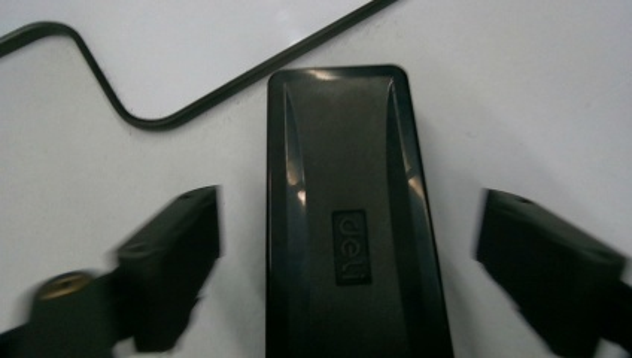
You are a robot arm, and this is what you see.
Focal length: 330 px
| 3D dist the spot at pixel (23, 170) to the spot at pixel (310, 105) | 122mm |
| foreground pick, the spot at pixel (181, 160) vs the spot at pixel (310, 105) | the spot at pixel (310, 105) |
| the spot at pixel (17, 117) camera range | 140mm |
| camera range to the spot at pixel (23, 170) | 131mm |
| camera-to-spot at pixel (471, 236) distance | 118mm |
| the spot at pixel (611, 52) distance from viewpoint | 145mm |
| the spot at pixel (307, 164) depth value | 101mm |
